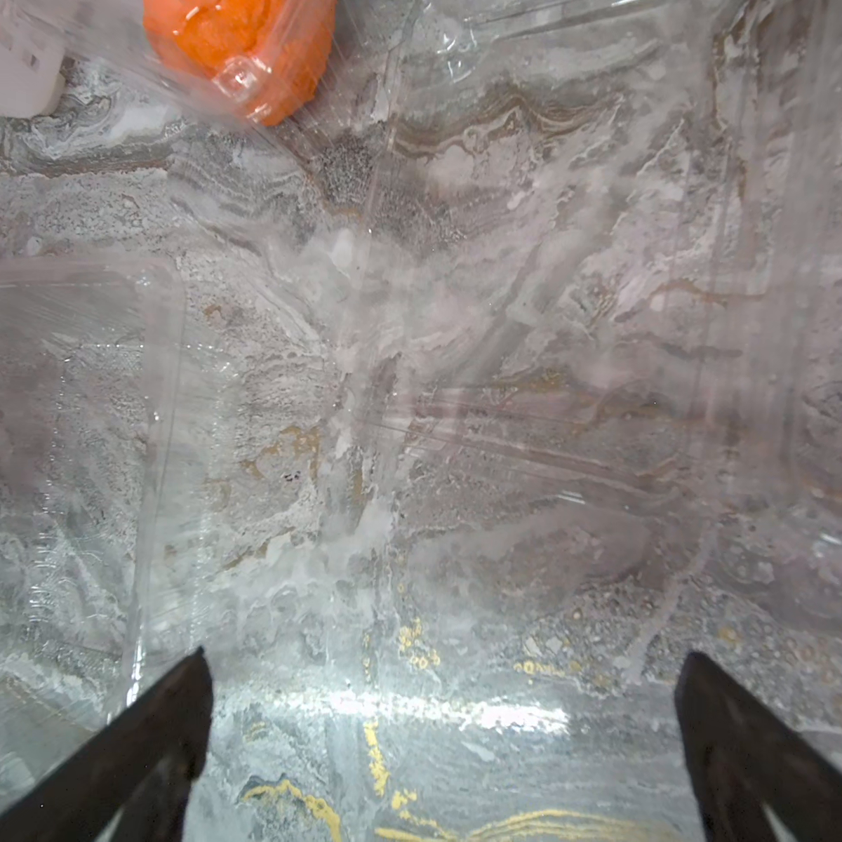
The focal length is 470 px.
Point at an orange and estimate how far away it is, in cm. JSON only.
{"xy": [256, 45], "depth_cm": 16.3}
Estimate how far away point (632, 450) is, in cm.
16.1
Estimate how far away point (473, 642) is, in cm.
16.8
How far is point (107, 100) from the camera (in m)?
0.242
